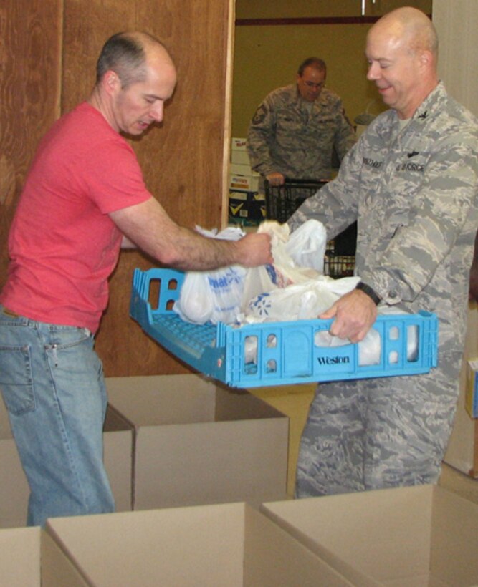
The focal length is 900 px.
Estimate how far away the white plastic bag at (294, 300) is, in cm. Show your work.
Edge pixels: (245, 316), (355, 286)
Real size: about 28.1 cm
Size in the image = sqrt((355 - 245)^2 + (316 - 286)^2) = 114 px
Distance from the camera = focal length * real size / size in the image = 900 * 28.1 / 114 = 221.8 cm
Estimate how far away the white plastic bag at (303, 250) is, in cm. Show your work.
Edge pixels: (311, 219), (311, 270)
Real size: about 15.0 cm
Size in the image = 270 - 219 = 51 px
Distance from the camera = focal length * real size / size in the image = 900 * 15.0 / 51 = 264.7 cm
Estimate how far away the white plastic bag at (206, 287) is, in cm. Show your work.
Edge pixels: (200, 227), (200, 324)
Real size: about 27.3 cm
Size in the image = 324 - 227 = 97 px
Distance from the camera = focal length * real size / size in the image = 900 * 27.3 / 97 = 253.3 cm
